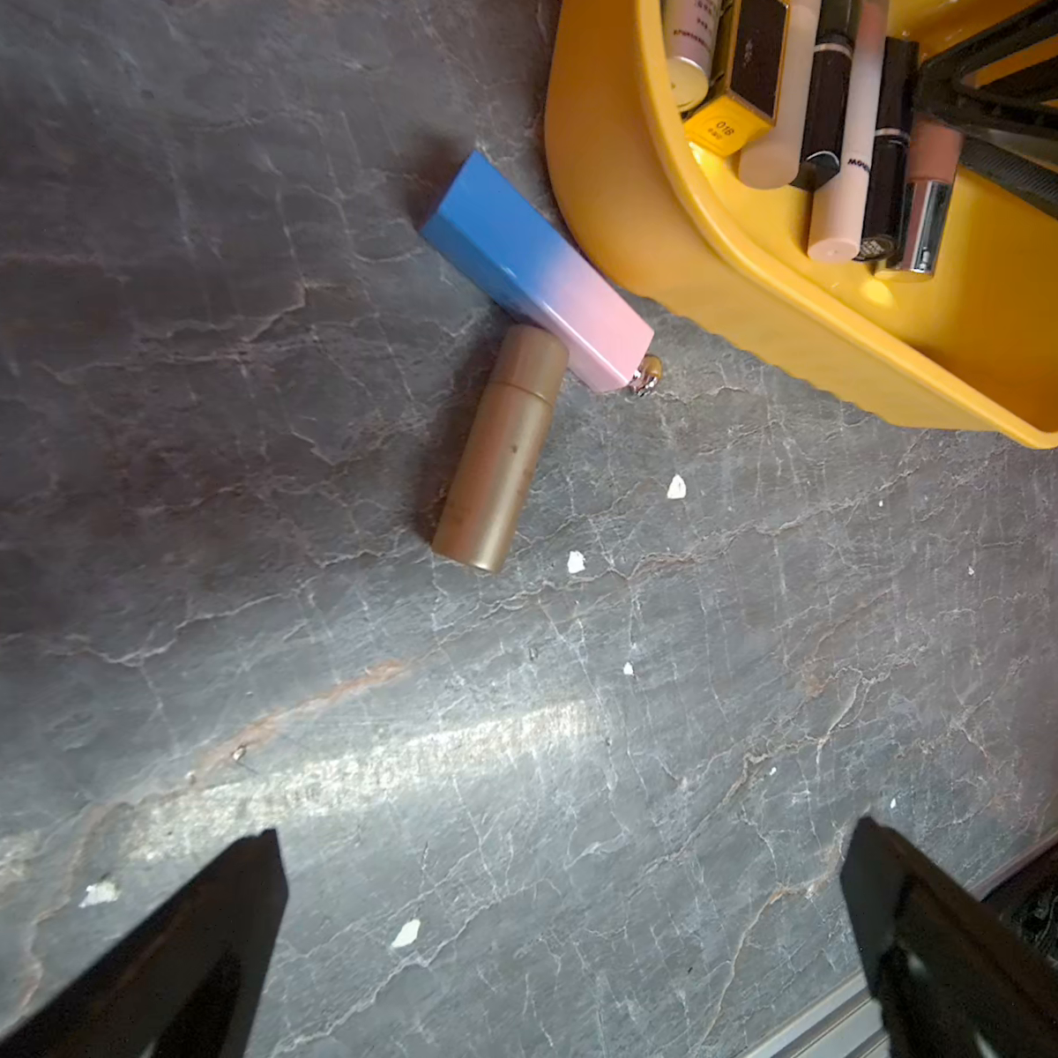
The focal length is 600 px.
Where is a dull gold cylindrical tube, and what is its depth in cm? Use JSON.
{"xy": [502, 448], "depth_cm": 16.2}
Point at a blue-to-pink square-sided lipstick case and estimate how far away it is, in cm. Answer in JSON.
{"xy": [537, 270], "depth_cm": 16.1}
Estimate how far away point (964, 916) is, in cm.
7.2
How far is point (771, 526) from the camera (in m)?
0.246
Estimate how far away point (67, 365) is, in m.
0.128
